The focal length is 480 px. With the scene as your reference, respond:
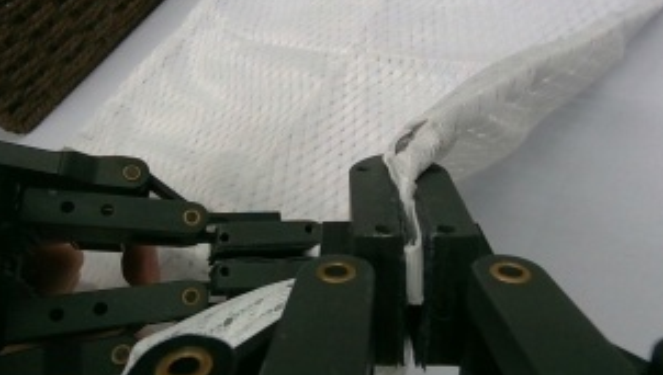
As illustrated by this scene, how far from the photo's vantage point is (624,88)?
18.5 cm

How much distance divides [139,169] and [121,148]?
0.140m

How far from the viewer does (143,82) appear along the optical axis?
0.299 metres

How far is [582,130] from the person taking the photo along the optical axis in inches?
7.16

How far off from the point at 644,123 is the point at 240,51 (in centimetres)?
21.2

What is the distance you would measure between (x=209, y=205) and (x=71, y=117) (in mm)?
147

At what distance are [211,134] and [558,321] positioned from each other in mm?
216

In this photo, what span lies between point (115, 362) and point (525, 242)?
0.436 ft

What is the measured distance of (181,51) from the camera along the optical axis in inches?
11.92

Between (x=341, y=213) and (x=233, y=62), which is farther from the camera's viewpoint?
(x=233, y=62)

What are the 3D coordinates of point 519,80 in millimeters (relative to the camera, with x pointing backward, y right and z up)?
(-140, 57, 32)

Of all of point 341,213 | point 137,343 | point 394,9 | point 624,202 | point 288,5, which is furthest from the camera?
point 288,5

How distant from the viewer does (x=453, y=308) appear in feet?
0.260

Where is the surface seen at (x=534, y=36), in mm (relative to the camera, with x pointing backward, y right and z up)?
(-216, 95, 71)

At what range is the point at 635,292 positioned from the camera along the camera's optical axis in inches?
5.75

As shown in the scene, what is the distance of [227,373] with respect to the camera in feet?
0.181

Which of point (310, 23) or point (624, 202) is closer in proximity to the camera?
point (624, 202)

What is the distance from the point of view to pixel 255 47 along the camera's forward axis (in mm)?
280

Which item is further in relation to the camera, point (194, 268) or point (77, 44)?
point (77, 44)

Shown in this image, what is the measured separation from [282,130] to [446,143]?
134 millimetres

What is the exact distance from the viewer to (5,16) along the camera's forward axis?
27.7 centimetres

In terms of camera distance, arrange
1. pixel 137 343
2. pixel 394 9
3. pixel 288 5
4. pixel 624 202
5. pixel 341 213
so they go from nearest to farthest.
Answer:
1. pixel 137 343
2. pixel 624 202
3. pixel 341 213
4. pixel 394 9
5. pixel 288 5

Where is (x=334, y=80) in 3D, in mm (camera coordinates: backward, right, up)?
(-243, 2, 56)
